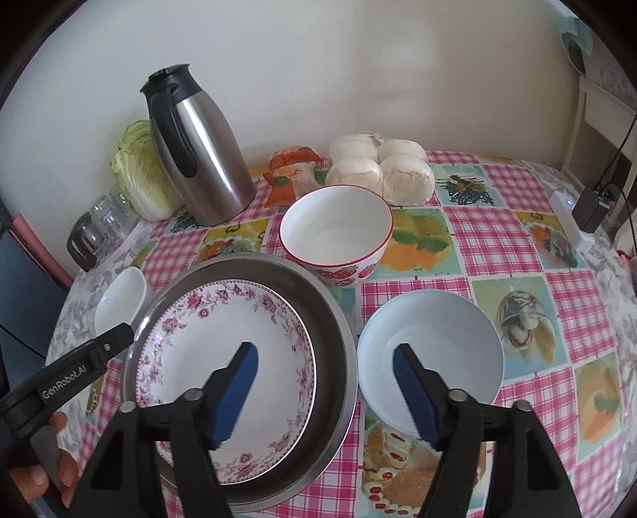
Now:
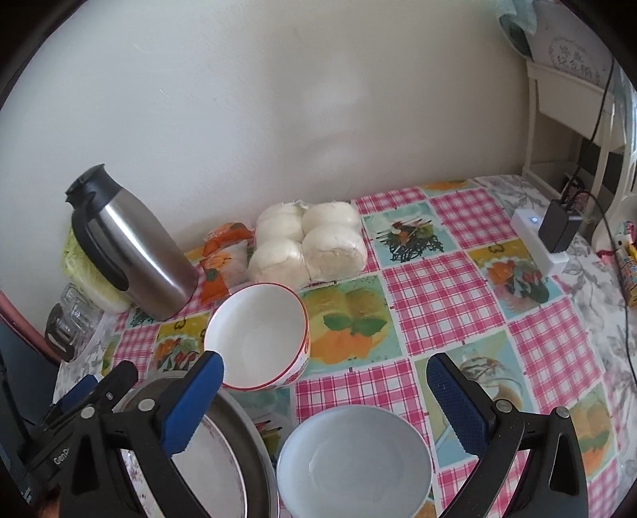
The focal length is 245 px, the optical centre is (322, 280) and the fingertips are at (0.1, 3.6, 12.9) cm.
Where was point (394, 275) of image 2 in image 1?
[453, 212]
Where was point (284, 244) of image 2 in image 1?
[365, 160]
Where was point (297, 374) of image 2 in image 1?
[370, 269]
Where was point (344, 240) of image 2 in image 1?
[421, 168]
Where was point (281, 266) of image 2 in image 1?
[361, 177]
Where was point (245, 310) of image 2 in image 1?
[323, 208]
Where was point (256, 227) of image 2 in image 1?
[330, 149]
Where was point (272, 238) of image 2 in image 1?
[350, 156]
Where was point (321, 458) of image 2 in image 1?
[402, 339]
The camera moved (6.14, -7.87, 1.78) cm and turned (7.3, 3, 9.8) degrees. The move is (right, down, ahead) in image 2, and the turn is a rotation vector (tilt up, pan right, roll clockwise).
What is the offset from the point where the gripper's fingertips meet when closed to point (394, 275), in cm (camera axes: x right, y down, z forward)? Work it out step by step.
Same point in image 1: (453, 212)
Lens distortion: too large to triangulate
Depth by eye: about 30.4 cm
Right of the camera: about 9.1 cm
Down from the camera: about -0.7 cm
From the fingertips = (right, down, depth) - fingertips = (9.1, -0.7, 30.4) - (0.1, 3.6, 12.9) = (9.0, -4.3, 17.5) cm
Between the fingers? no
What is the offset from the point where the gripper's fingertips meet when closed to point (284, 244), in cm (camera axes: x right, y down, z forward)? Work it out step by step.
Same point in image 1: (365, 160)
Lens distortion: too large to triangulate
Depth by eye: about 28.1 cm
Right of the camera = (x - centre x) * depth / focal length = (284 - 322) * 28.1 / 245 = -4.4 cm
Down from the camera = (y - centre y) * depth / focal length = (244 - 280) * 28.1 / 245 = -4.1 cm
From the fingertips = (right, down, depth) - fingertips = (-4.4, -4.1, 28.1) - (0.1, 3.6, 12.9) = (-4.5, -7.7, 15.2) cm
Between the fingers? no
